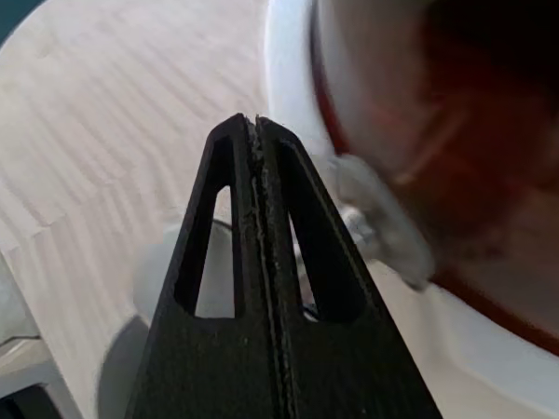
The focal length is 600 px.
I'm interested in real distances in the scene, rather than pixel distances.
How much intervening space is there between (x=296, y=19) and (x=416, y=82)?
66 mm

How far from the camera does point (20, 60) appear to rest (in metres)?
0.46

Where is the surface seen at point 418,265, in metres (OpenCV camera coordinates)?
(0.030, 0.012, 0.138)

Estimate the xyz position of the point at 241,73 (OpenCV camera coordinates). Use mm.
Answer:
(-28, -100, 430)

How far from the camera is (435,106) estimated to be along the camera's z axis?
0.329ft

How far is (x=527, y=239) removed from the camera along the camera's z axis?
0.356ft

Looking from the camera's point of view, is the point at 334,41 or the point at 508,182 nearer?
the point at 508,182

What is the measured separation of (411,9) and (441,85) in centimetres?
1.3

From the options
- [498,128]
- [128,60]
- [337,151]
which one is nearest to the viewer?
[498,128]

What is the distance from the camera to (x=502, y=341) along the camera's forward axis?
0.13 meters

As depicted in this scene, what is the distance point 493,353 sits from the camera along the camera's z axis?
0.441ft

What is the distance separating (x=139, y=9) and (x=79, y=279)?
22.3 centimetres

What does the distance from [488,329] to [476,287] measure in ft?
0.03

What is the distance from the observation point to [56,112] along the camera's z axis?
434 millimetres

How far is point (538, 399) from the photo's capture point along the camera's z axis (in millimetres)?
132

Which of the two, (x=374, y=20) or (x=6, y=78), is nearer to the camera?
(x=374, y=20)

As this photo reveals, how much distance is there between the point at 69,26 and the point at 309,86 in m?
0.38

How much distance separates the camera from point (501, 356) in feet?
0.44

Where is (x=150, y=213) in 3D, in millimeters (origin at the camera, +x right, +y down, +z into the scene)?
(-88, 3, 397)

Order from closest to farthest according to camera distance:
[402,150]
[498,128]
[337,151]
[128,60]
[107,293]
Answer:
1. [498,128]
2. [402,150]
3. [337,151]
4. [107,293]
5. [128,60]

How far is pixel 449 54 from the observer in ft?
0.30

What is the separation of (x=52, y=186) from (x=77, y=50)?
0.390 feet

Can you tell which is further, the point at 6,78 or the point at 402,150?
the point at 6,78
